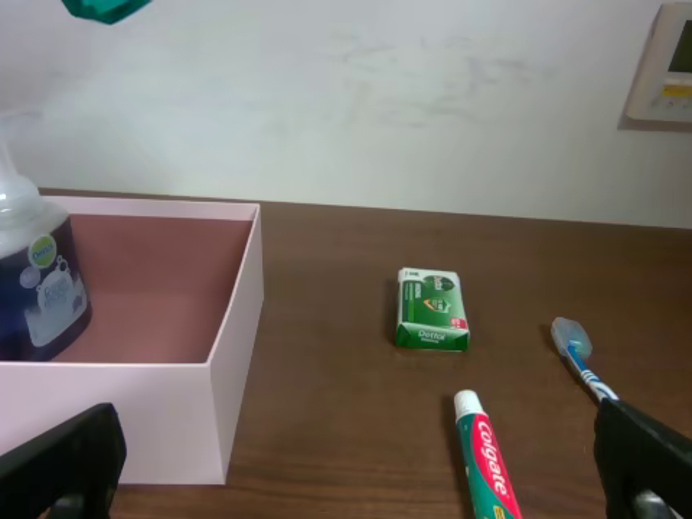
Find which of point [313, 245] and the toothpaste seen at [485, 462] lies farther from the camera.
Point [313, 245].
